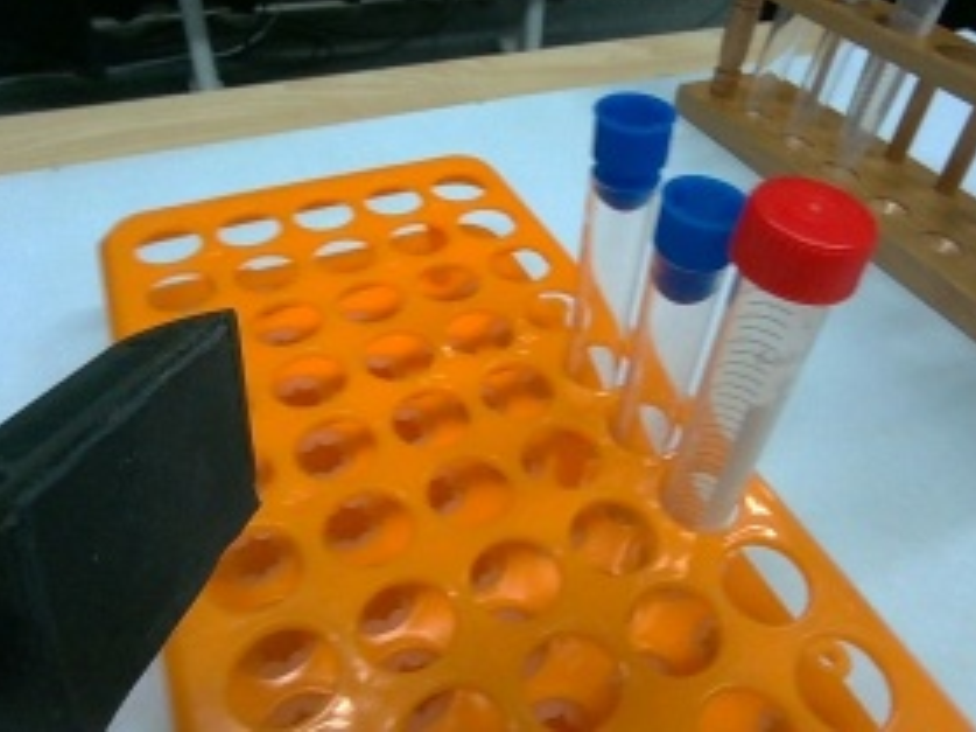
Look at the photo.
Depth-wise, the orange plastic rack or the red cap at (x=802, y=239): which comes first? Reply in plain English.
The red cap, it seems.

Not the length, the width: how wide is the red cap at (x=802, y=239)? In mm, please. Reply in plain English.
Maybe 19 millimeters.

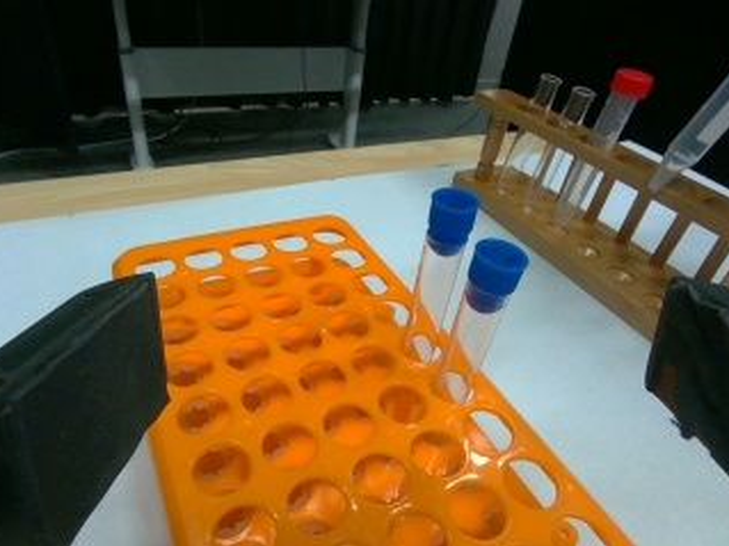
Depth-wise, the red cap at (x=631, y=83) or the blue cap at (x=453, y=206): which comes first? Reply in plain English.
The blue cap, it seems.

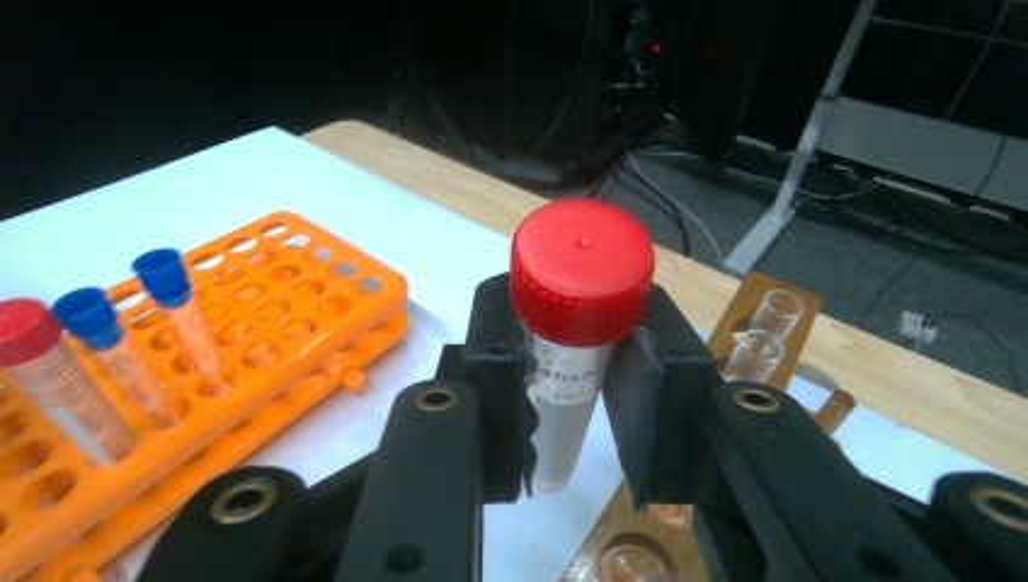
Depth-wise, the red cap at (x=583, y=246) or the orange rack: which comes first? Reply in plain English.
The red cap, it seems.

